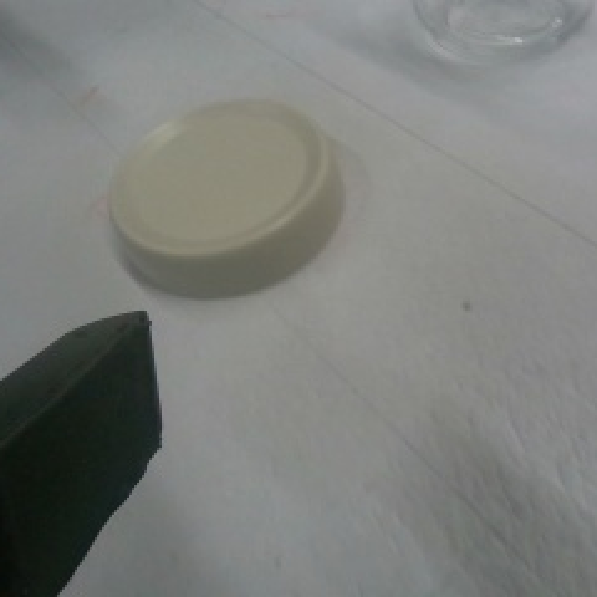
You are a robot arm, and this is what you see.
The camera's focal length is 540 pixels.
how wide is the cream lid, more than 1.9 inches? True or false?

true

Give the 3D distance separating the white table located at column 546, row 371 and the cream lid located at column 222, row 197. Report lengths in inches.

4.8

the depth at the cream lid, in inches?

7.5

